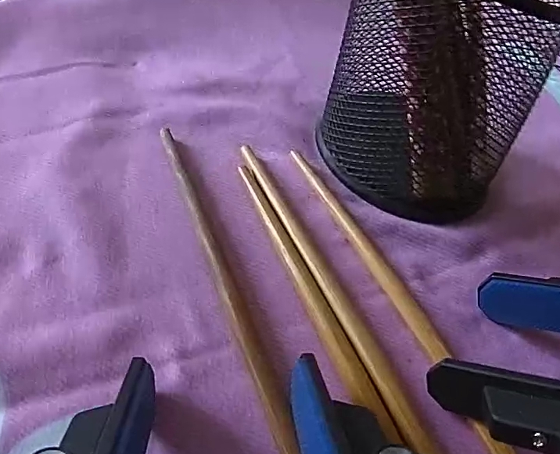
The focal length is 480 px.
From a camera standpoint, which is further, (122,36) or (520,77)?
(122,36)

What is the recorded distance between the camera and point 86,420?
0.289 ft

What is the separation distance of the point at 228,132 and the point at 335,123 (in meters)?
0.044

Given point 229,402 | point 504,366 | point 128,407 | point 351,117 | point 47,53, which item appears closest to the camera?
point 128,407

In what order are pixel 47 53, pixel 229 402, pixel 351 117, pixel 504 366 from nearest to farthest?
pixel 229 402 → pixel 504 366 → pixel 351 117 → pixel 47 53

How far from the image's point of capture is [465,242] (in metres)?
0.175

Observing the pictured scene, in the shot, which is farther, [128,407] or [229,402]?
[229,402]

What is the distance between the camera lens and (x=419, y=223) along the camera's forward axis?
0.177 metres

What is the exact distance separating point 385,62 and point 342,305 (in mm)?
79

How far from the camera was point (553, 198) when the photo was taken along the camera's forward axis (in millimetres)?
204

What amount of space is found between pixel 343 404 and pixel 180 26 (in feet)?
0.709

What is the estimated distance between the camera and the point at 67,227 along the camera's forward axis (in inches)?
5.83

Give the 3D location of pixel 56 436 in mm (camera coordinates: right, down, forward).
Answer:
(-56, 54, 105)

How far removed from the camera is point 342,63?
0.563 ft

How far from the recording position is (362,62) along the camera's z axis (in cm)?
15.8

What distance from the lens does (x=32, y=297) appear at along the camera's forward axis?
0.129 m

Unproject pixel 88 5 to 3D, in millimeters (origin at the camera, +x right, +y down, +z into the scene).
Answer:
(-104, -127, 237)

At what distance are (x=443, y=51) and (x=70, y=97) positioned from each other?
0.153 metres

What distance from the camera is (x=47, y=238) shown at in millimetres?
144

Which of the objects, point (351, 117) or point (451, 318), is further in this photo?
point (351, 117)

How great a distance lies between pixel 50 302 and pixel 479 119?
0.148 meters

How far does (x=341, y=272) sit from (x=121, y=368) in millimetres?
75

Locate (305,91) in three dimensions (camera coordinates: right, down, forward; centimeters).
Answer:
(1.3, -6.4, 22.1)
